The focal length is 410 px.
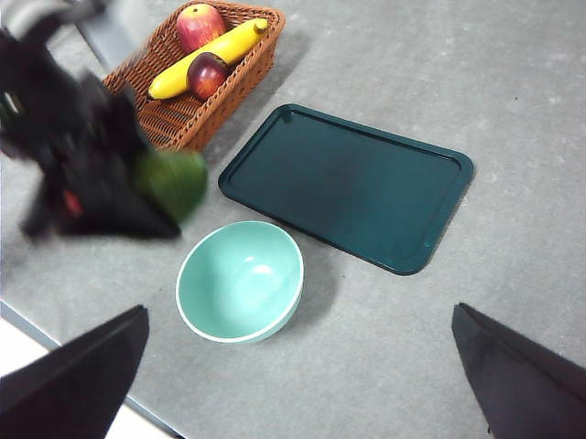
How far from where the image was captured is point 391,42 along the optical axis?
596 millimetres

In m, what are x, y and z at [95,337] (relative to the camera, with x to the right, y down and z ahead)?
(-0.050, 0.029, 0.101)

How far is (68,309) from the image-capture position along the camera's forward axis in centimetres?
45.6

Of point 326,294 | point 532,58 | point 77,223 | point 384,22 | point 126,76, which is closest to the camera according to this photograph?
point 77,223

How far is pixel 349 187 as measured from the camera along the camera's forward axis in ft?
1.538

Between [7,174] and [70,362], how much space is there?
2.114ft

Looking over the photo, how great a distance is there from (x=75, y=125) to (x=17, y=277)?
1.067ft

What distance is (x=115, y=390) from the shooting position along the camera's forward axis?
106 mm

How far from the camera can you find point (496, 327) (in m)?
0.103

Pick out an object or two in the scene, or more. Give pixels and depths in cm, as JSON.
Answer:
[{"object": "avocado", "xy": [172, 183], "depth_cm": 29.5}, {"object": "dark tray", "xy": [348, 186], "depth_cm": 47.0}, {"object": "empty bowl", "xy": [240, 281], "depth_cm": 42.6}]

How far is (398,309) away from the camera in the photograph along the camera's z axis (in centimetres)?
38.6

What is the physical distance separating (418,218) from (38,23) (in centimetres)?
35.4

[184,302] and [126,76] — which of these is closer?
[184,302]

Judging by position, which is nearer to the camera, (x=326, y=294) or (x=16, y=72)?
(x=16, y=72)

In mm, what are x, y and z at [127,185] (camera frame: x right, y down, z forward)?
(-114, -22, 273)

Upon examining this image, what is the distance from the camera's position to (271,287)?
419mm

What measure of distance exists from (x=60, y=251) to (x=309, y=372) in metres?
0.339

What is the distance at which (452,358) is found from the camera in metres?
0.354
